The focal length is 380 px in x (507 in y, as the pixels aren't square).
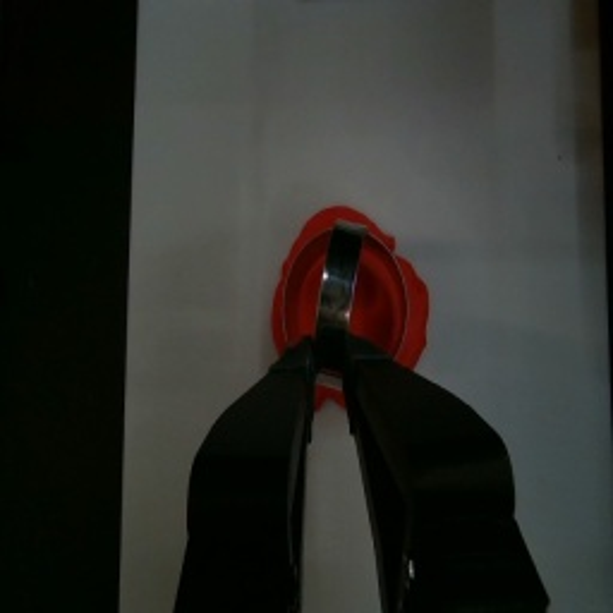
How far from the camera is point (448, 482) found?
0.07 m

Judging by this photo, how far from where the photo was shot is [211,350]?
21.4 cm

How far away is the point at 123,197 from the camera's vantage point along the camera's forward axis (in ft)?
0.74

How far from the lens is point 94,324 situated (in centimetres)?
22.1

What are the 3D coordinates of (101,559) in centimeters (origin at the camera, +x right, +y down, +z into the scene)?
(-11.7, 10.9, 21.3)

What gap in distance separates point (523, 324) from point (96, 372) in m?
0.24

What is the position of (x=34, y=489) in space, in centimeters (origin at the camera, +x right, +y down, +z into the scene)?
(-16.0, 8.1, 21.8)

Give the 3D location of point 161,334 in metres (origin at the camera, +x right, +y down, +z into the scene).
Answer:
(-0.084, 0.012, 0.217)

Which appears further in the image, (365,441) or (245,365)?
(245,365)

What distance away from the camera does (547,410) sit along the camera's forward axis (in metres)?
0.20

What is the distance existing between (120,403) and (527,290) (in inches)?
9.20

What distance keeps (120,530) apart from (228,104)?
7.71 inches

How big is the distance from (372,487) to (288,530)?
0.05 m

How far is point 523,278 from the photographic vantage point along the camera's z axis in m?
0.20

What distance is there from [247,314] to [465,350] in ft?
0.40

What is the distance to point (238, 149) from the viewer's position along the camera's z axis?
0.22m

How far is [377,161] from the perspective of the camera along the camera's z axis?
21.2cm

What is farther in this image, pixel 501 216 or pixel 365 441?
pixel 501 216

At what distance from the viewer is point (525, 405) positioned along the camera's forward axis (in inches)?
7.78

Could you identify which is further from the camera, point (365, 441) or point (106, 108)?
point (106, 108)

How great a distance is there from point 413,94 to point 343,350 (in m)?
0.14
